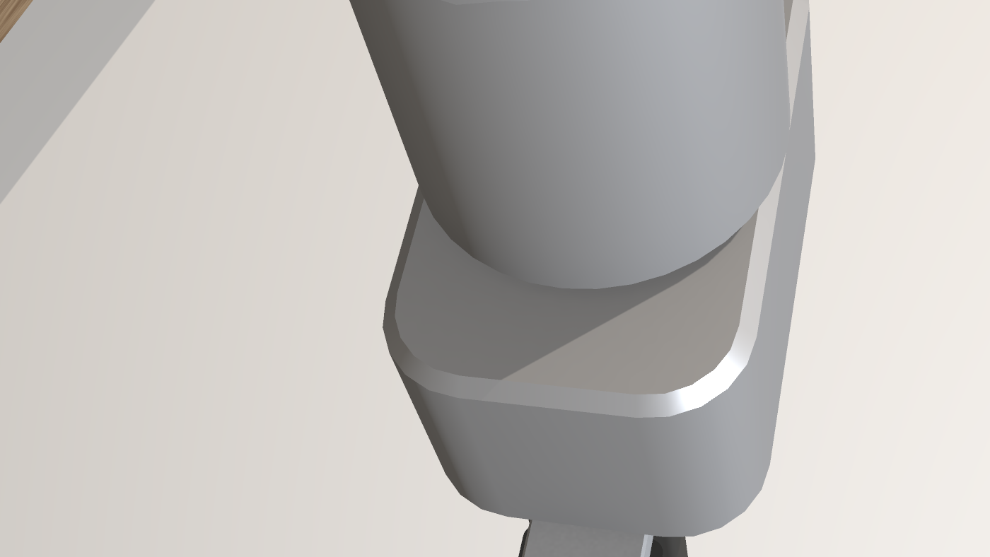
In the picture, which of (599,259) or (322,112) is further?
(322,112)

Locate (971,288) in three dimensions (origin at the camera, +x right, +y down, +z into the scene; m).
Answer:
(0.396, 0.009, 1.434)

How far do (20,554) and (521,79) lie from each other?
4.223 feet

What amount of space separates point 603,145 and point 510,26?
0.084 ft

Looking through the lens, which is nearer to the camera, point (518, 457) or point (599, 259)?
point (599, 259)

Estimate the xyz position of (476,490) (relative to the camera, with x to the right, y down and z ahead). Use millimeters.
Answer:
(-3, 34, 276)

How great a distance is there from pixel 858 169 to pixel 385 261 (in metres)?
0.404

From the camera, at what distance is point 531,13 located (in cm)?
19.7

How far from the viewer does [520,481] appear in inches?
10.55

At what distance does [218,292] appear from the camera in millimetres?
1434

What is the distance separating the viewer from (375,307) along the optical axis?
1432mm

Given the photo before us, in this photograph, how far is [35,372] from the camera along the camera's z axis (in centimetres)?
142.6

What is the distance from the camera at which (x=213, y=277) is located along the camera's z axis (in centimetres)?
143.5

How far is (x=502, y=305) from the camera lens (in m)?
0.251

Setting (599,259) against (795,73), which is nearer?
(599,259)

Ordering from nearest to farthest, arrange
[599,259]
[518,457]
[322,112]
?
[599,259], [518,457], [322,112]

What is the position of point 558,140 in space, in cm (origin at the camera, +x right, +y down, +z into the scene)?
(0.8, -1.7, 21.7)

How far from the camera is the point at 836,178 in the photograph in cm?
144.5

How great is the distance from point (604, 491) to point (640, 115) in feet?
0.238

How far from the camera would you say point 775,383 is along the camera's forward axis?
27.5 centimetres

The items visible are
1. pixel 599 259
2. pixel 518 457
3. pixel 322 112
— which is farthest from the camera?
pixel 322 112

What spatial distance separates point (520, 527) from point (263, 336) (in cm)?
26.5

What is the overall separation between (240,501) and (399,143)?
32.5 cm
